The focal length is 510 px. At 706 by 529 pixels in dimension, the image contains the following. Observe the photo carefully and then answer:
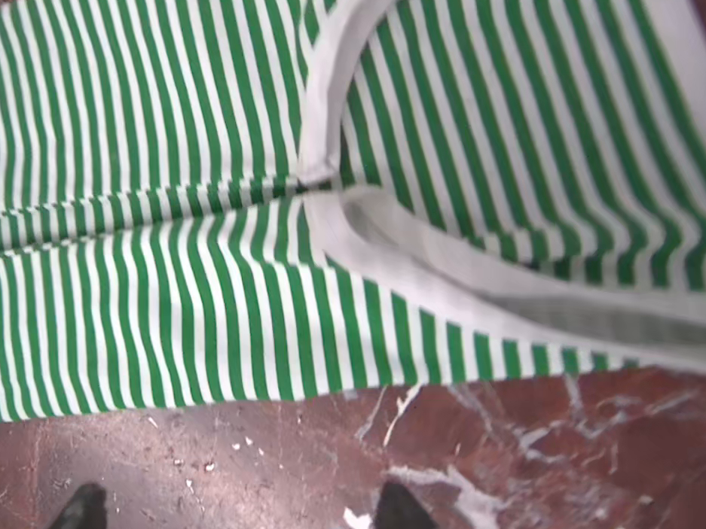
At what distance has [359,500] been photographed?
214 mm

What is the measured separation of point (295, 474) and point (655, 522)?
123 millimetres

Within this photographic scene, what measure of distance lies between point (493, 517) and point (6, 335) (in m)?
0.21

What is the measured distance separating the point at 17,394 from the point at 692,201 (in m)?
0.27

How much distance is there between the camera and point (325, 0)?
0.651 ft

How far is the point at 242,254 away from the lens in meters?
0.20

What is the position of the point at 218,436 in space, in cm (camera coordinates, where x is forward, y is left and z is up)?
(21.6, 5.9, -6.8)

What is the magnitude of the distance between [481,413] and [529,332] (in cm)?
3.6

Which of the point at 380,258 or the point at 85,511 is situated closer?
the point at 85,511

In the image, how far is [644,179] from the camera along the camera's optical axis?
19.8cm

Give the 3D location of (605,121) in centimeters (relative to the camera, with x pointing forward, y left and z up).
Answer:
(20.0, -8.5, 4.8)

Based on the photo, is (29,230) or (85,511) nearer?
(85,511)

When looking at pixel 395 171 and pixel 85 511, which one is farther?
pixel 395 171

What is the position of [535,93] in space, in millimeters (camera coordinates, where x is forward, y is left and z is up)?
(201, -64, 59)

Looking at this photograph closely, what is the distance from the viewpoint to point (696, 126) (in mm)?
200

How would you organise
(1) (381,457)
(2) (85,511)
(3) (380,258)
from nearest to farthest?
(2) (85,511) < (3) (380,258) < (1) (381,457)

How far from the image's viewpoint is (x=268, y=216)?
0.652ft

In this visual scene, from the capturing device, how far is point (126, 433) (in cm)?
21.9

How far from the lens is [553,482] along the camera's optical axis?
209mm

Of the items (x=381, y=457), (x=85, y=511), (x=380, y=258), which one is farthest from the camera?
(x=381, y=457)

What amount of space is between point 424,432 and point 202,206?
12.1 cm

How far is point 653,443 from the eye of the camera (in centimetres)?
20.7
